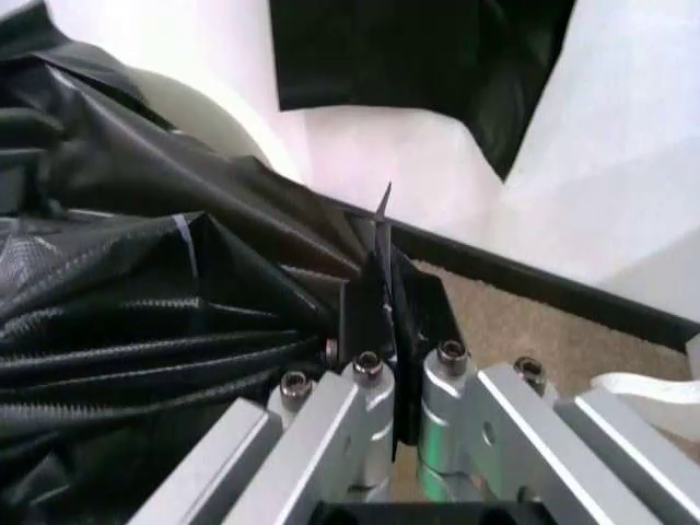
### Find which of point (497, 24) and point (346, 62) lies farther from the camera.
point (346, 62)

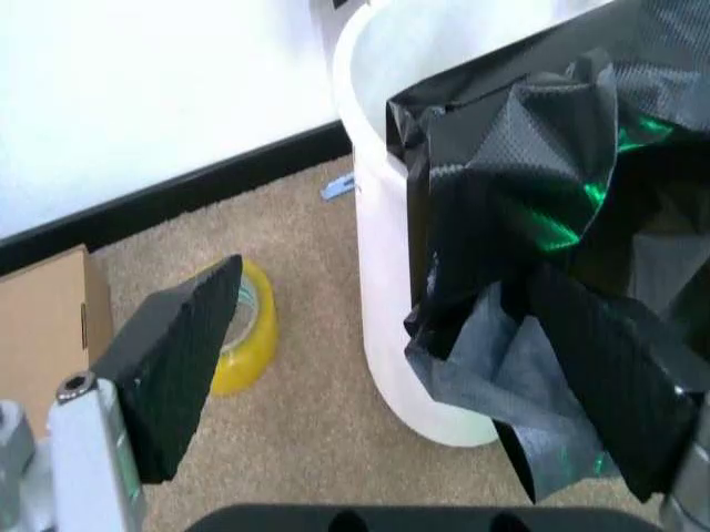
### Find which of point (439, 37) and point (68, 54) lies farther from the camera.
point (68, 54)

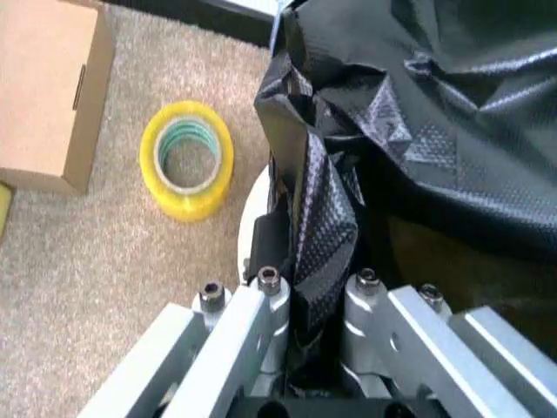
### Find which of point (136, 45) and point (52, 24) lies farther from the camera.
point (136, 45)

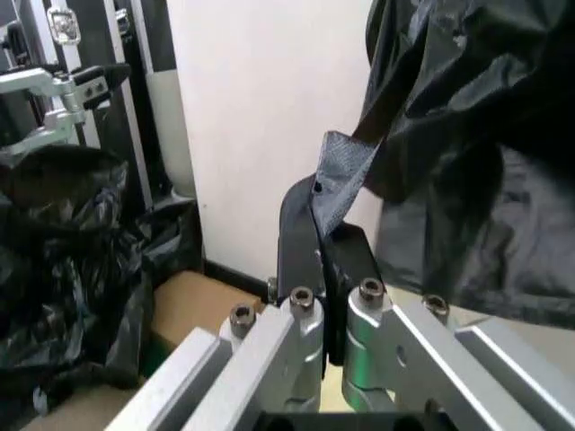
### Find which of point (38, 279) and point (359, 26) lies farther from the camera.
point (38, 279)

